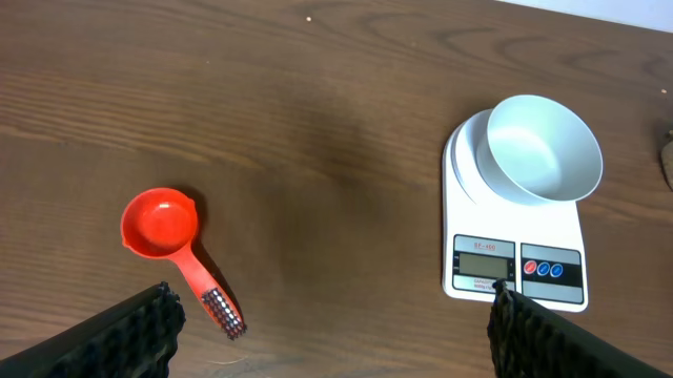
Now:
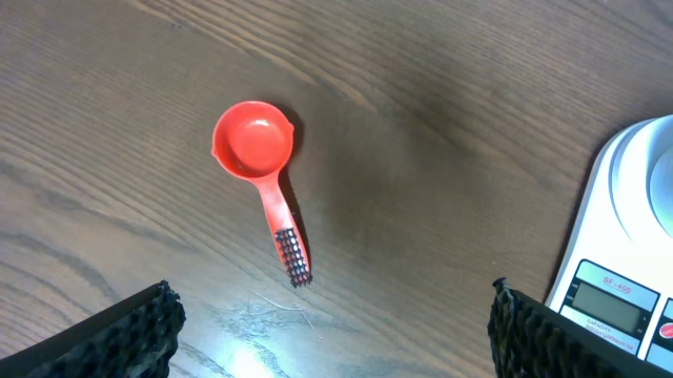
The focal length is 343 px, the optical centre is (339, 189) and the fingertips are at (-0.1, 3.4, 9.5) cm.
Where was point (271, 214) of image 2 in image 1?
[193, 281]
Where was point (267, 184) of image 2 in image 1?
[183, 256]
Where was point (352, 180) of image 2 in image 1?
[259, 230]
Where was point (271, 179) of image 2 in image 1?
[185, 250]
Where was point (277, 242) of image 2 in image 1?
[205, 304]
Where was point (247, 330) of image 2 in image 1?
out of view
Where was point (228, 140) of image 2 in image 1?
[137, 229]
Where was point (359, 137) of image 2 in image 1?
[255, 194]
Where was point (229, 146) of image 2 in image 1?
[139, 234]
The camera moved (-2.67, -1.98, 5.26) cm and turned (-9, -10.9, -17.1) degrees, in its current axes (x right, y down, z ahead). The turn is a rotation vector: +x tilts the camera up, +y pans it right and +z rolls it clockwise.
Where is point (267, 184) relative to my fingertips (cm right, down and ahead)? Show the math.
In image 1: (183, 256)
Lens distortion: small
With the camera's turn undone = (183, 256) rotated by (9, 10.9, 17.1) degrees = (253, 164)
Disparity in y = 164 − 184 = -20 px
Pixels from centre = 164 − 189 = -25 px
Depth = (focal length × move down − pixels from centre × move ahead) ÷ disparity = (343 × (-1.98) − (-25) × 5.26) ÷ (-20) = (-679.14 − (-131.5)) ÷ (-20) = -547.64 ÷ (-20) = 27.4 cm
Right of the camera = (x − centre x) × depth ÷ focal length = (267 − 339) × 27.4 ÷ 343 = -5.8 cm
Down from the camera = (y − centre y) × depth ÷ focal length = (184 − 189) × 27.4 ÷ 343 = -0.4 cm
Offset = (right, down, depth) − fingertips = (-5.8, -0.4, 27.4) − (-0.1, 3.4, 9.5) = (-5.7, -3.8, 17.9) cm
If I closed now, would that point be between the fingertips? no
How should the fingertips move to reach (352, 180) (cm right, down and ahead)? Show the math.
In image 1: (259, 230)
Lens distortion: small
With the camera's turn undone = (259, 230) rotated by (9, 10.9, 17.1) degrees = (325, 161)
Disparity in x = 325 − 352 = -27 px
Pixels from centre = 325 − 339 = -14 px
Depth = (focal length × move right − pixels from centre × move ahead) ÷ disparity = (343 × (-2.67) − (-14) × 5.26) ÷ (-27) = (-915.81 − (-73.64)) ÷ (-27) = -842.17 ÷ (-27) = 31.2 cm
Right of the camera = (x − centre x) × depth ÷ focal length = (352 − 339) × 31.2 ÷ 343 = 1.2 cm
Down from the camera = (y − centre y) × depth ÷ focal length = (180 − 189) × 31.2 ÷ 343 = -0.8 cm
Offset = (right, down, depth) − fingertips = (1.2, -0.8, 31.2) − (-0.1, 3.4, 9.5) = (1.3, -4.2, 21.7) cm
If I closed now, would that point be between the fingertips? no
